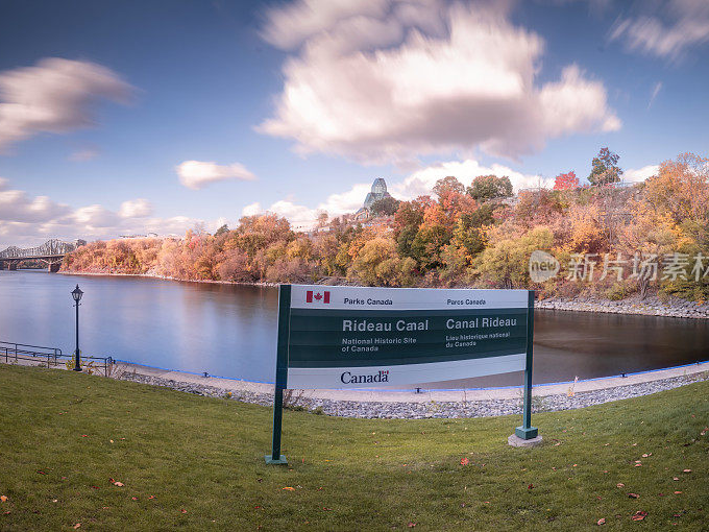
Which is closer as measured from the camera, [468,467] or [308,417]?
[468,467]

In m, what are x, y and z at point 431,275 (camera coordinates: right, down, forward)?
(12.11, 1.60, 68.79)

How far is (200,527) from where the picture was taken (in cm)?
421

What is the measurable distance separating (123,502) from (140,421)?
13.1 feet

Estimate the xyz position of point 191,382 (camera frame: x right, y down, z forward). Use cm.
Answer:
(-648, 462, 1695)

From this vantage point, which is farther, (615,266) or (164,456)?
(615,266)

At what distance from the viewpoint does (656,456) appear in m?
5.77

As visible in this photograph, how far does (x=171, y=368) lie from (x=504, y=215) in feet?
180

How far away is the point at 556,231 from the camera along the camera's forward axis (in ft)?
182

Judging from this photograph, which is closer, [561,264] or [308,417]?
[308,417]

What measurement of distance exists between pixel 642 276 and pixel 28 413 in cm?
5382

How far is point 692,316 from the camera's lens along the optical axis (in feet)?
136

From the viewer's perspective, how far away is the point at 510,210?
68880 mm

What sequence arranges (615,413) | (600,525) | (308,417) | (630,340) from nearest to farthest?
(600,525)
(615,413)
(308,417)
(630,340)

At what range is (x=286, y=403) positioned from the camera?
13438mm

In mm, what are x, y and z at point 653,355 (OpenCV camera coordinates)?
(17633, 5278, 25999)

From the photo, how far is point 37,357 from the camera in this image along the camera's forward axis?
23944mm

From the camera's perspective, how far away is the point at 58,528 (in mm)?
3769

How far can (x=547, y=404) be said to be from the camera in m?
13.4

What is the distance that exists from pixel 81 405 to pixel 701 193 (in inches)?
2355

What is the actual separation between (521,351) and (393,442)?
10.3ft

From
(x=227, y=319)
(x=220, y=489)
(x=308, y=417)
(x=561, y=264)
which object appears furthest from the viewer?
(x=561, y=264)

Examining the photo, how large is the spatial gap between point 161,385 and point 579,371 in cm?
2004
